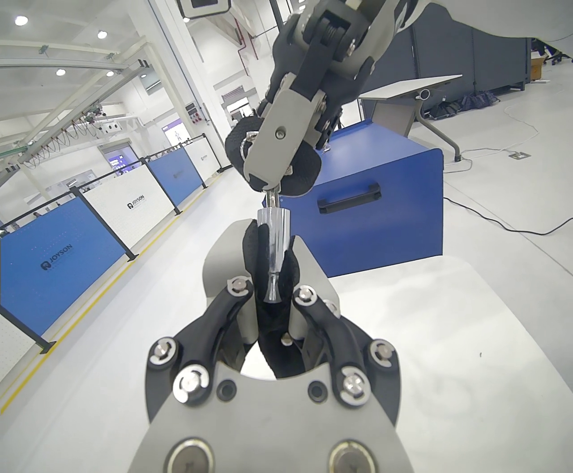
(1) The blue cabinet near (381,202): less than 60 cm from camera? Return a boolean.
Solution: True
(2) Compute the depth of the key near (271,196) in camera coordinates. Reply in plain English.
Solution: Looks like 12.7 cm.
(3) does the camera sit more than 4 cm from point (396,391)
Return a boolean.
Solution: True
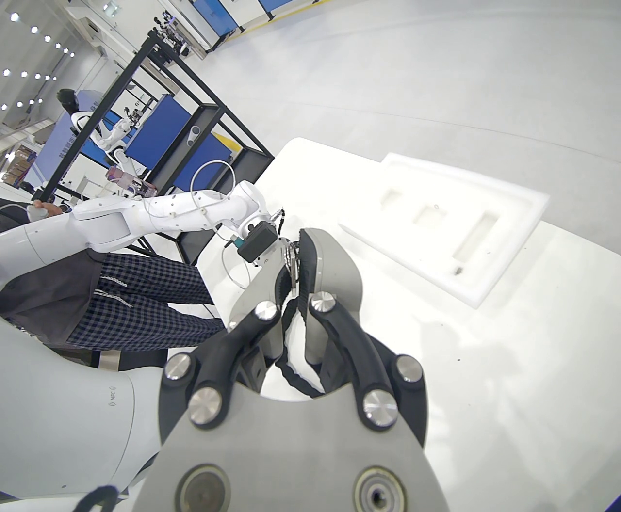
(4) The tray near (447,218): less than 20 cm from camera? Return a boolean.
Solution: False
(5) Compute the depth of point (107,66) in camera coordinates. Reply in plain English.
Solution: Looks like 467.9 cm.
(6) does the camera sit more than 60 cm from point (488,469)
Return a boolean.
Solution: False
